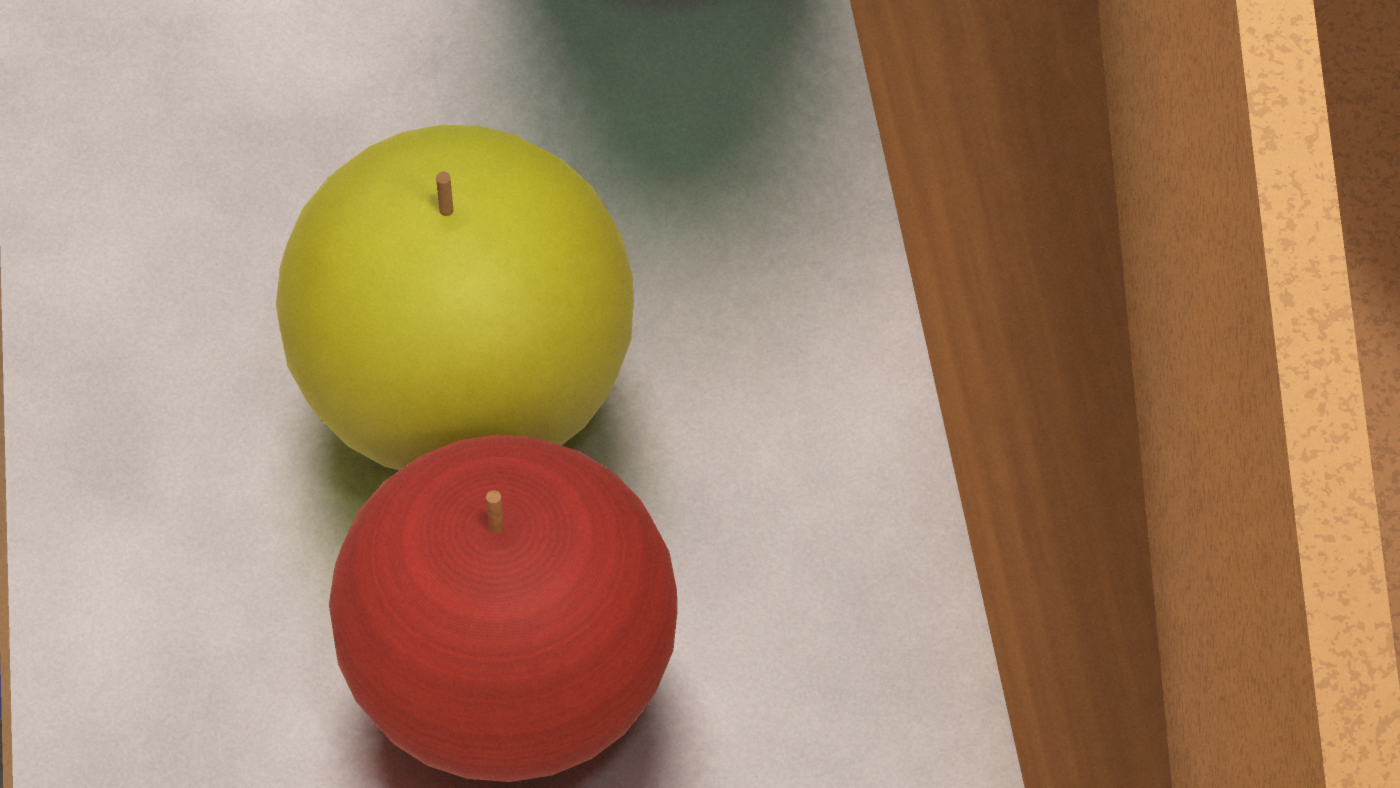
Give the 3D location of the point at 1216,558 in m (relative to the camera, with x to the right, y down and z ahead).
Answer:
(0.083, 0.026, 0.726)

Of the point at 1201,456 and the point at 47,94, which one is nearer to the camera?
the point at 1201,456

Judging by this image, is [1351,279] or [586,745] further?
[1351,279]

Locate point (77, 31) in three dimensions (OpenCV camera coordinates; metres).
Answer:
(-0.122, -0.071, 0.891)

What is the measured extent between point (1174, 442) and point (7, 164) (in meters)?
0.241

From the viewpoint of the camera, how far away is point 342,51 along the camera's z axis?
2.914ft

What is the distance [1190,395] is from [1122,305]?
3.98 inches

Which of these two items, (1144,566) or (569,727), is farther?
(1144,566)

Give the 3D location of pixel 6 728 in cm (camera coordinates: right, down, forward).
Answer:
(-12.4, 6.0, 81.1)

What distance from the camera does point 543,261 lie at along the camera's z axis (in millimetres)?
796

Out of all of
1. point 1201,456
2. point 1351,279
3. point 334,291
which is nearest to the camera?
point 1201,456

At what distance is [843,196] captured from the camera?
869mm

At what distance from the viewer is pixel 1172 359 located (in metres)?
0.780

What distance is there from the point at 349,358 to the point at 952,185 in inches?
5.37

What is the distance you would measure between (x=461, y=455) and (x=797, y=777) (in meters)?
0.085

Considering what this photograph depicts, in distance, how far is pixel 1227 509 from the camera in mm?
710

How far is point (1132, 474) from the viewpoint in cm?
83.5

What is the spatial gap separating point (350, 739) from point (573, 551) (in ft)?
0.224

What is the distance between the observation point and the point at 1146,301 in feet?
2.688

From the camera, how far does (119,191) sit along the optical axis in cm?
87.1

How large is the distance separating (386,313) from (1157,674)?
0.153 metres

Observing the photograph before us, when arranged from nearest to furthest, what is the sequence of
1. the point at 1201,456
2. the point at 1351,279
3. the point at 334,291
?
the point at 1201,456
the point at 334,291
the point at 1351,279

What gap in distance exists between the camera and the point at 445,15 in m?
0.893
